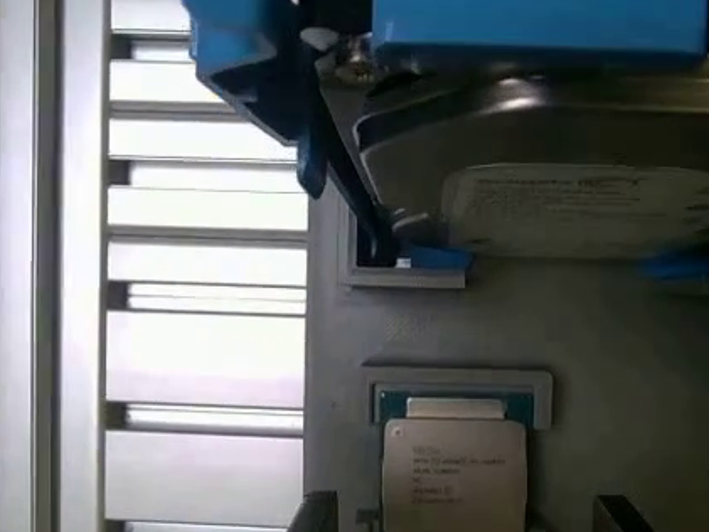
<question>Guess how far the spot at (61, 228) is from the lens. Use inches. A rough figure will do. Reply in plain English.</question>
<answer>The distance between the lens and the spot at (61, 228) is 9 inches.</answer>
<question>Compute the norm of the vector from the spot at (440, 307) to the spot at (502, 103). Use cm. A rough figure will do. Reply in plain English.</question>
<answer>Taking depth into account, the spot at (440, 307) and the spot at (502, 103) are 14 centimetres apart.</answer>
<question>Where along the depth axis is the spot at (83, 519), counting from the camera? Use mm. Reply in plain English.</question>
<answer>From where the picture was taken, the spot at (83, 519) is about 222 millimetres away.</answer>
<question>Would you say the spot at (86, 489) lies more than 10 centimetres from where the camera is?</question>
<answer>yes</answer>
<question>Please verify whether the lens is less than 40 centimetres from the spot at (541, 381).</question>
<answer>yes</answer>
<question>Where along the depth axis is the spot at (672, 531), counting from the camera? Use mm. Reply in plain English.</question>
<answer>From where the picture was taken, the spot at (672, 531) is about 192 millimetres away.</answer>
